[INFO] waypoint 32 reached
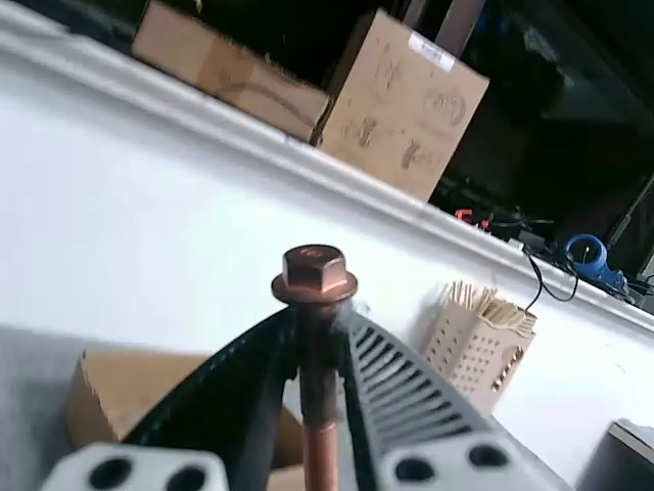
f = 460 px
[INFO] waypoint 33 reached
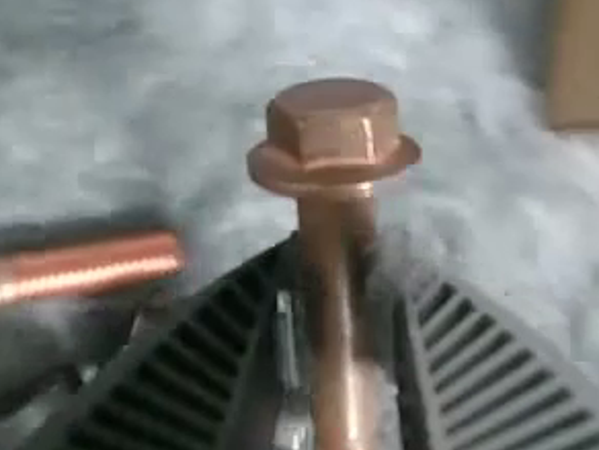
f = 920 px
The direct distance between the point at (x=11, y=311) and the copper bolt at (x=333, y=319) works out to 7 centimetres.
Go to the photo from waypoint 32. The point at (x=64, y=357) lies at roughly 42 centimetres from the camera.
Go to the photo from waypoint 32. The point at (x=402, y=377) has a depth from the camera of 10 centimetres.
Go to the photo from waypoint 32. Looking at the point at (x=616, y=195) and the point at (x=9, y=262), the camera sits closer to the point at (x=9, y=262).
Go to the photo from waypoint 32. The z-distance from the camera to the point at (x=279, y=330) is 12 centimetres.
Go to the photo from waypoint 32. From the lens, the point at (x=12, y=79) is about 37 centimetres away.
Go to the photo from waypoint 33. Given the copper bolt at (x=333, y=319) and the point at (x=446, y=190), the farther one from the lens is the point at (x=446, y=190).
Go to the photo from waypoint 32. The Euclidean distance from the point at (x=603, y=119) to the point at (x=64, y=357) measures 128 centimetres.
